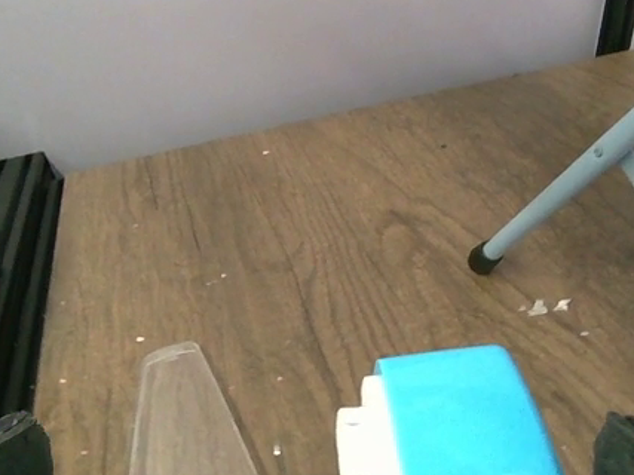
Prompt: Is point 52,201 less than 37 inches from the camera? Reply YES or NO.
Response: YES

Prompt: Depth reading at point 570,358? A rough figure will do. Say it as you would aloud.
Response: Fourteen inches

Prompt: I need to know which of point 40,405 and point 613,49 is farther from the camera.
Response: Point 613,49

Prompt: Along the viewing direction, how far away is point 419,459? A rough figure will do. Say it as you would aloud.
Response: Four inches

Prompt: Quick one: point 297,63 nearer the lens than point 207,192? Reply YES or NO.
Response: NO

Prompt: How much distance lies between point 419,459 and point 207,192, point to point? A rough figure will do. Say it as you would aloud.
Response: Nineteen inches

